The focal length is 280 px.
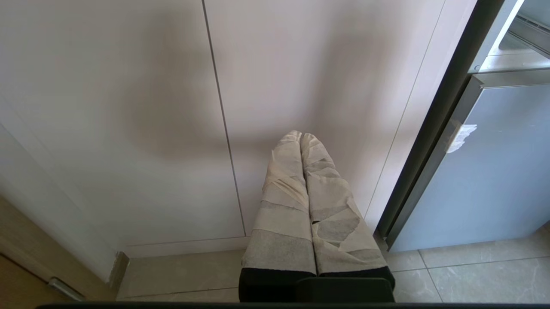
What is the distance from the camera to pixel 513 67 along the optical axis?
0.547 meters

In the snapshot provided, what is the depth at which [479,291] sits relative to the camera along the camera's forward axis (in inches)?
37.60
